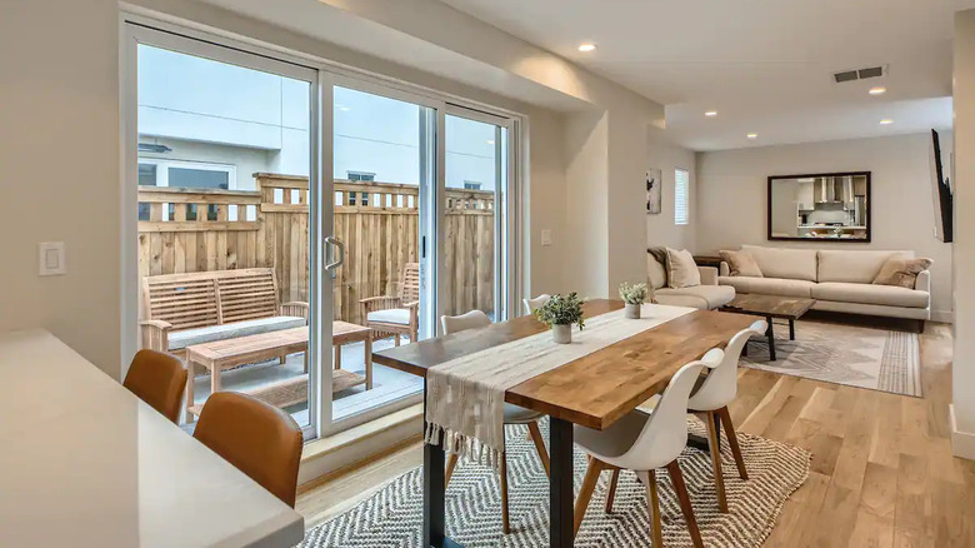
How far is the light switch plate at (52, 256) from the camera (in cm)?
180.7
